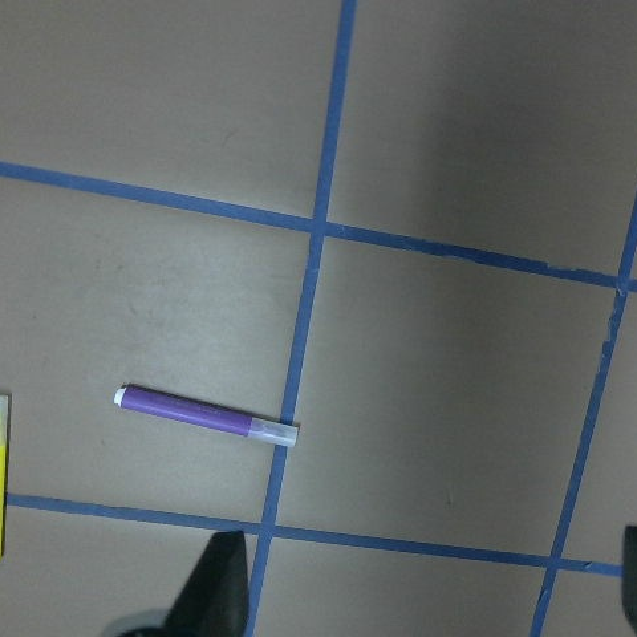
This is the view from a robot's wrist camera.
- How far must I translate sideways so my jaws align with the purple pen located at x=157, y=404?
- I'd say 18cm left.
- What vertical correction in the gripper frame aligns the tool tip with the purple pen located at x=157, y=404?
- Move 4cm down.
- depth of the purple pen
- Looks like 45cm.
